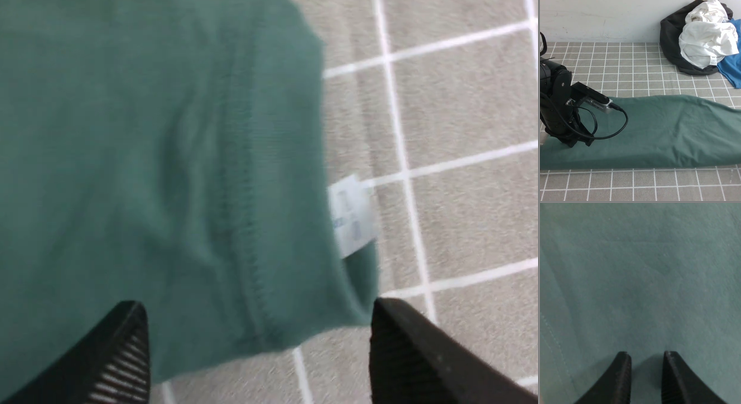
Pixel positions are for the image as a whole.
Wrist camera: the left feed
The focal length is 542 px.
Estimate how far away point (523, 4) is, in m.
0.180
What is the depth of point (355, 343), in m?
0.191
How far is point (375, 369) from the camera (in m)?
0.113
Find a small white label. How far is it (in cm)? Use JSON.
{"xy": [352, 216], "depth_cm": 18.5}
